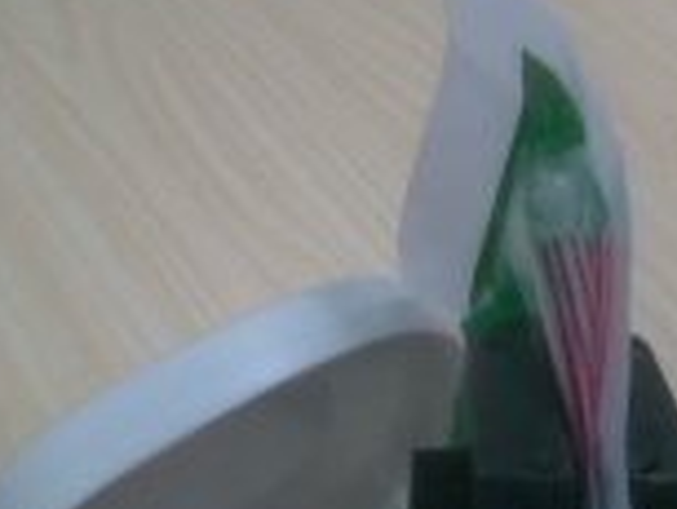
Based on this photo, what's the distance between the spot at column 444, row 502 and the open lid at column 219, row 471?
Approx. 51 millimetres
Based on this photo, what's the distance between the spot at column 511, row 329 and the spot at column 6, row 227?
Approx. 291 millimetres
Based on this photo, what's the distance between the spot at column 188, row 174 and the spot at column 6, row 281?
Approx. 75 millimetres
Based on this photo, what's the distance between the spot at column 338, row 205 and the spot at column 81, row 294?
Approx. 96 millimetres
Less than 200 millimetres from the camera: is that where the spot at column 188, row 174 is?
No
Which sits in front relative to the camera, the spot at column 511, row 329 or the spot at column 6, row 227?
The spot at column 511, row 329
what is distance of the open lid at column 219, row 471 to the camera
Approx. 129 millimetres
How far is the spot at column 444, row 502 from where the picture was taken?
Approx. 85 millimetres
